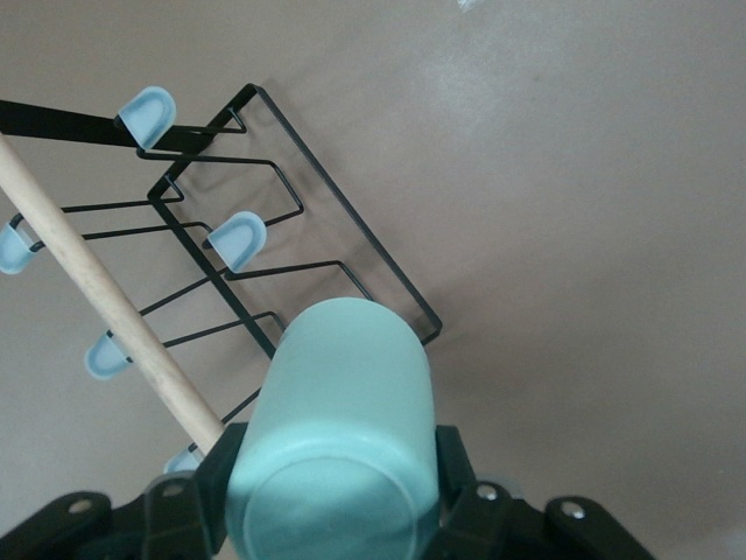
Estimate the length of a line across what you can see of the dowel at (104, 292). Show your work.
Actual span ≈ 1.3 cm
Opposite edges: (90, 303), (116, 284)
Span in pixels = √((116 − 90)² + (303 − 284)²) = 32 px
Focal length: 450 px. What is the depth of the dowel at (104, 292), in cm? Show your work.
Depth = focal length × actual span / span in pixels = 450 × 1.3 / 32 = 18.3 cm
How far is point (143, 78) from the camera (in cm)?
35.8
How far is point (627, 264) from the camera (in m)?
0.294
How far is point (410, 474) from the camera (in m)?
0.113
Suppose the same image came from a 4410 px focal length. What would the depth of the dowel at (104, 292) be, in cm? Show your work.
Depth = focal length × actual span / span in pixels = 4410 × 1.3 / 32 = 179.2 cm
